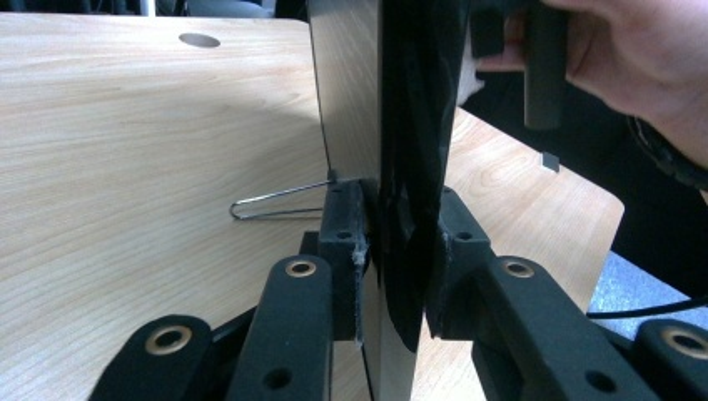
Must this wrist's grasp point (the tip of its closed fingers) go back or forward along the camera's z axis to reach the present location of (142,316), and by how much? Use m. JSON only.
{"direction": "forward", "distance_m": 0.064}

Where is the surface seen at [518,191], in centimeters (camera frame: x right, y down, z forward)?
(17.4, -1.1, 38.3)

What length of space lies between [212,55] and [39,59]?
0.548 feet

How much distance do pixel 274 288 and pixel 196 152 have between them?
9.95 inches

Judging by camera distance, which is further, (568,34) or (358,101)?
(568,34)

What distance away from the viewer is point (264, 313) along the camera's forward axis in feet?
0.198

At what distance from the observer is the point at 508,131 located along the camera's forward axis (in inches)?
48.57

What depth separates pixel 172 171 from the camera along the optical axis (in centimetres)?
26.3

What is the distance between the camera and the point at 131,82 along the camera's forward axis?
342 millimetres

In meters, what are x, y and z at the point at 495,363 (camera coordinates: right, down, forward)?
(0.026, 0.030, 0.068)

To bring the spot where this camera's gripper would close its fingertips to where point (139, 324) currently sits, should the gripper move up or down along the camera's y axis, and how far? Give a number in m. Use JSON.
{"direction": "down", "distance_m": 0.052}

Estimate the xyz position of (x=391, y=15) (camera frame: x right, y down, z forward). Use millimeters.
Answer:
(6, -30, 58)

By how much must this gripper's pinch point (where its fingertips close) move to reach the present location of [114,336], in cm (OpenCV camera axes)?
(-12.1, 5.5, 5.3)

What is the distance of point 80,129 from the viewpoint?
0.272 m

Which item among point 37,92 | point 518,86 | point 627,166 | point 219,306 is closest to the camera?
point 219,306

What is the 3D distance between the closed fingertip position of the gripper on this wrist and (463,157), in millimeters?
320

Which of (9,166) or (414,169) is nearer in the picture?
(414,169)

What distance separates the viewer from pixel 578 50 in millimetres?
221

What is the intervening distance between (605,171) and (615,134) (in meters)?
0.113

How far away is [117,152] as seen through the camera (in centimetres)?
26.2

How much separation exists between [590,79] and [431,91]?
216mm

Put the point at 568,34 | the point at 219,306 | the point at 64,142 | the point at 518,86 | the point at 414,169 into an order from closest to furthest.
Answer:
1. the point at 414,169
2. the point at 219,306
3. the point at 568,34
4. the point at 64,142
5. the point at 518,86

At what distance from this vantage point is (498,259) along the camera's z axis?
0.251ft

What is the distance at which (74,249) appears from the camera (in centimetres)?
19.5

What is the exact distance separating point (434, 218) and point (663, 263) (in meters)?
1.388

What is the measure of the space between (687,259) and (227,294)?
1.357m

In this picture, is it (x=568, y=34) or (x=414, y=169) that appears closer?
(x=414, y=169)
